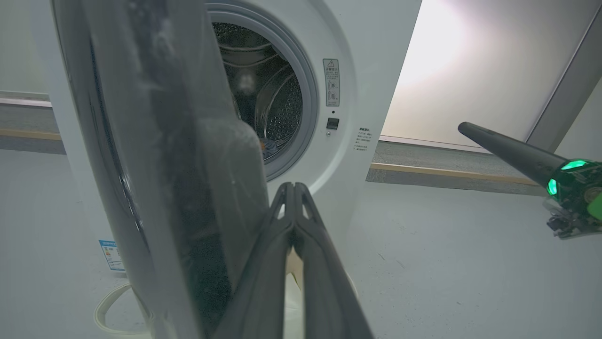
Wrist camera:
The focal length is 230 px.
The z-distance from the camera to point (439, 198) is 111.9 cm.
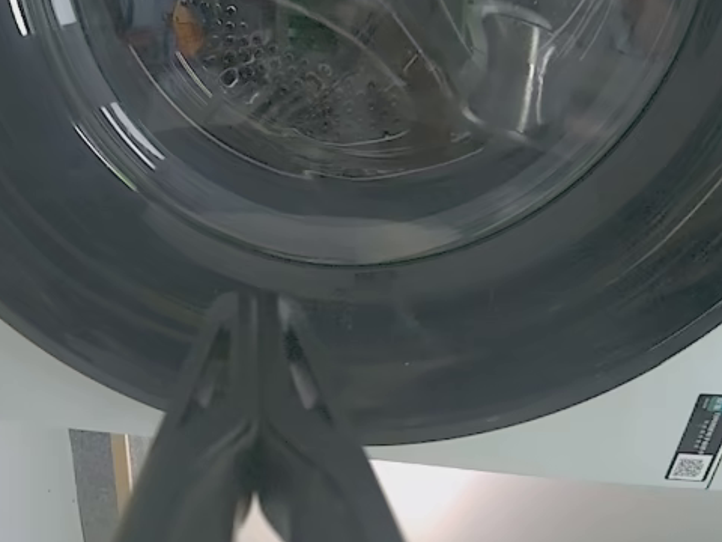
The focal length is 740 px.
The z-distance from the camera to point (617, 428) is 47.6 cm.
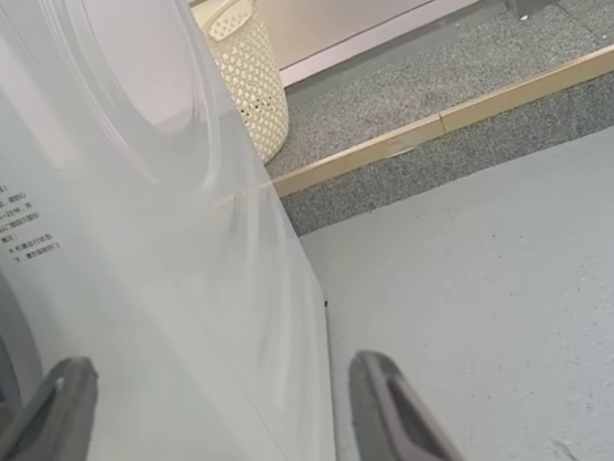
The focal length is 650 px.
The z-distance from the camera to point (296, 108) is 126.0 cm.
